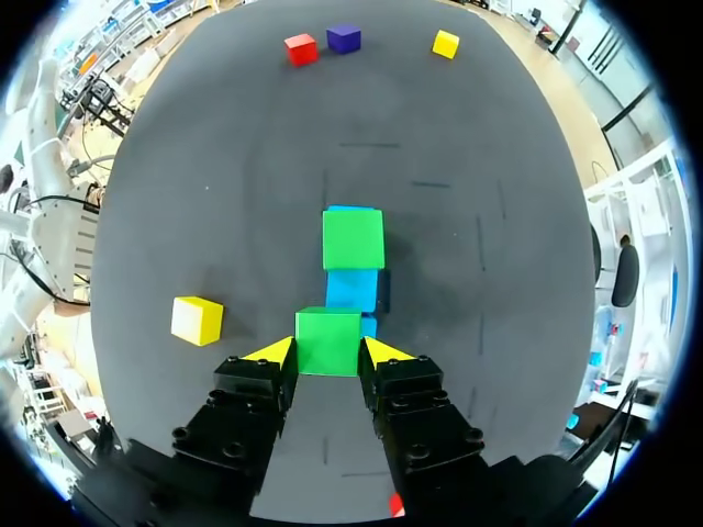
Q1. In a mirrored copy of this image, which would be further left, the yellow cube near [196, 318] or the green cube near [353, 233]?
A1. the green cube

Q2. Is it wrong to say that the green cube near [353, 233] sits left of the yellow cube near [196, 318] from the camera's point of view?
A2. yes

